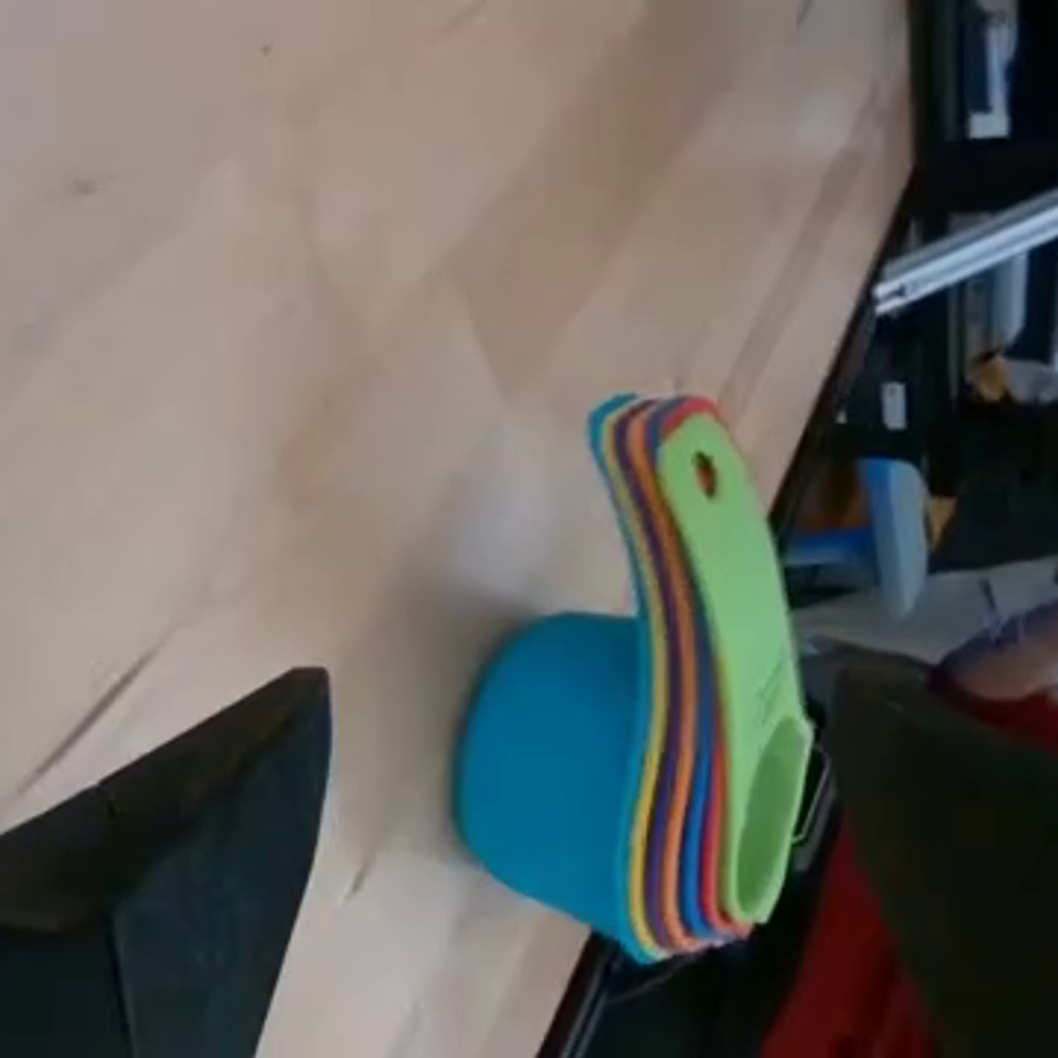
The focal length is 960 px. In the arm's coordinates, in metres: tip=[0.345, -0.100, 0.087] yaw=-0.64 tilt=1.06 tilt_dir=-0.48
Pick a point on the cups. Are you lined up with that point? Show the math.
Cups: pixel (671, 733)
Where the gripper would land if it went straight down: (58, 602)
Offset right in the image ≈ 0.101 m
Offset up in the image ≈ -0.046 m
Image right, in the arm's axes = (cos(yaw), sin(yaw)) = (cos(-0.64), sin(-0.64)) = (0.802, -0.597)
Image up, in the arm's axes = (-sin(yaw), cos(yaw)) = (0.597, 0.802)
Move = offset right × image right + offset up × image up = 0.101 × (0.802, -0.597) + (-0.046) × (0.597, 0.802) = (0.054, -0.097) m
Target = tip + move = (0.345, -0.100) + (0.054, -0.097) = (0.399, -0.197) m
Distance to move = √(0.054² + (-0.097)²) = 0.111 m
Lined up (within 0.02 m)? 0.111 ≥ 0.02, so no
